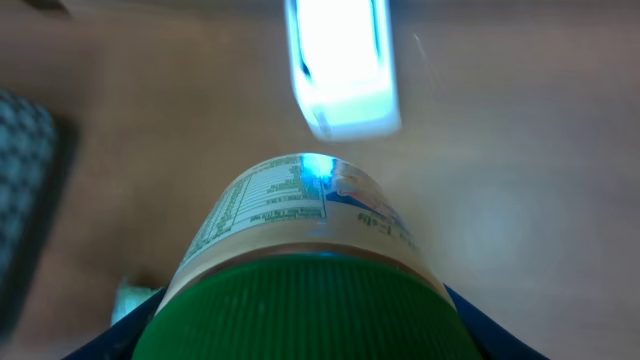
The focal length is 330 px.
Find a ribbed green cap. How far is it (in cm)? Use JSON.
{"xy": [294, 306], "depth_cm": 5.3}
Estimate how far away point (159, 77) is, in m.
0.466
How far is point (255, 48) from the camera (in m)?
0.421
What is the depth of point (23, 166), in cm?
39.9
